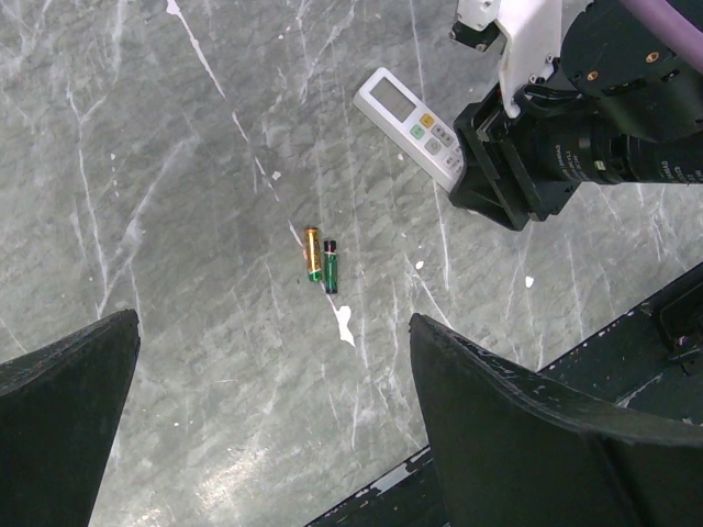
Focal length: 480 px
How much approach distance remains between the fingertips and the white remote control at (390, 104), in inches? The white remote control at (390, 104): 10.8 in.
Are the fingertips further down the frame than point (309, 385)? No.
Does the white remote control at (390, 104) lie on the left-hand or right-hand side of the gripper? Right, as far as I can tell.
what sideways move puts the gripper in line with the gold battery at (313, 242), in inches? Probably 0.9 in to the right.
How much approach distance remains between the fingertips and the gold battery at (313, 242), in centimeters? The gold battery at (313, 242): 17.5 cm.
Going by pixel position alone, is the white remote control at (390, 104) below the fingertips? No.
